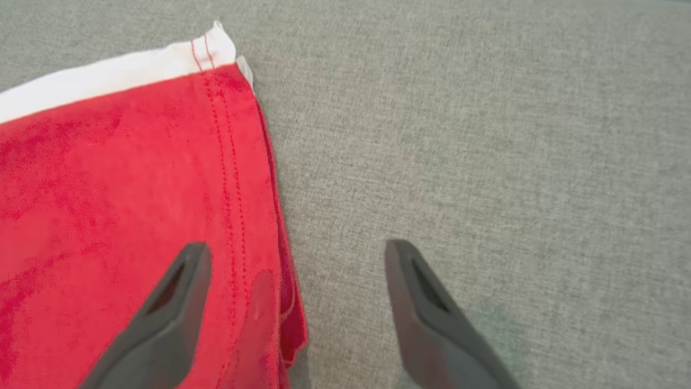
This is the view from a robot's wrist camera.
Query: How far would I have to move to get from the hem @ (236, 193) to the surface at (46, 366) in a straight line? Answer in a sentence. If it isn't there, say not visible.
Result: The 3D distance between the hem @ (236, 193) and the surface at (46, 366) comes to 9.5 cm.
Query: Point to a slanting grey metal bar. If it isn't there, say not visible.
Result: not visible
